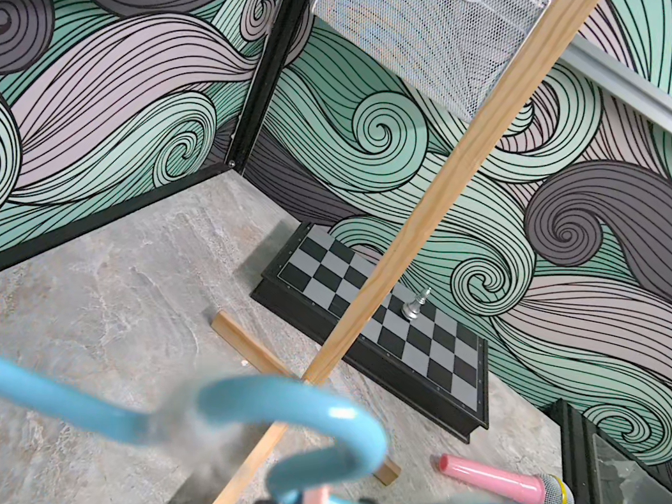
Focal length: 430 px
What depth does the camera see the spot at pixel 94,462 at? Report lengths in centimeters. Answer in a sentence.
Measured from the camera, the spot at pixel 94,462 is 35.4 cm away.
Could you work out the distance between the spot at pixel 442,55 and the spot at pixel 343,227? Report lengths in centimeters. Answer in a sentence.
The estimated distance from the spot at pixel 343,227 to the spot at pixel 442,55 is 34.0 cm.
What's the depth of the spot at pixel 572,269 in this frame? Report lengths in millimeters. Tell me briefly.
The depth of the spot at pixel 572,269 is 711 mm.
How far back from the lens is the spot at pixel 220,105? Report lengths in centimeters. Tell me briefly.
The depth of the spot at pixel 220,105 is 72.7 cm.
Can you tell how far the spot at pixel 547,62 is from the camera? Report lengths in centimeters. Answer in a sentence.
The camera is separated from the spot at pixel 547,62 by 28.0 cm.
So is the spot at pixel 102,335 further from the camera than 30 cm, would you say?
yes
